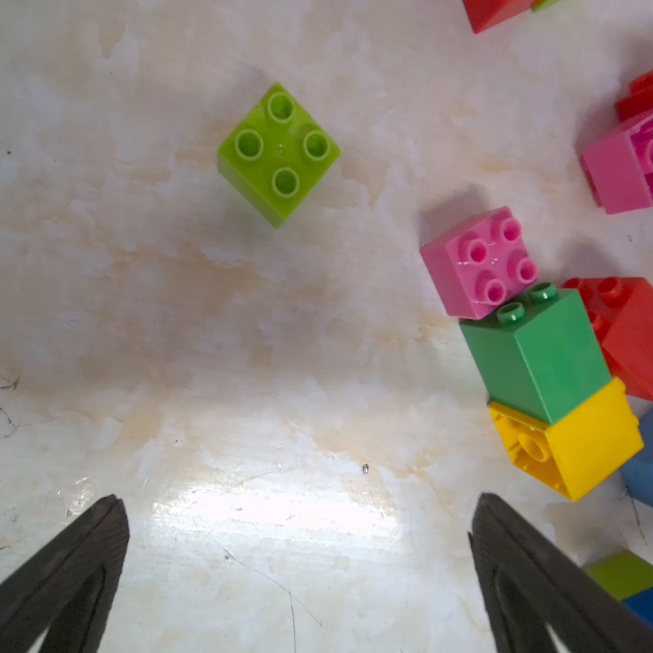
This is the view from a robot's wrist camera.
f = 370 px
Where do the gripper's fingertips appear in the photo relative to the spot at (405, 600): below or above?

In the photo, the gripper's fingertips are above the spot at (405, 600).

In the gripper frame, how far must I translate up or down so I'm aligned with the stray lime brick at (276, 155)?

7.7 centimetres up.

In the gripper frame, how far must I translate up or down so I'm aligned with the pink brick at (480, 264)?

4.1 centimetres up.

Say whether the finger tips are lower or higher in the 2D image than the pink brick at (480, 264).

In the 2D image, the finger tips appear lower than the pink brick at (480, 264).

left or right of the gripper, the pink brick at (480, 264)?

Looks like right.

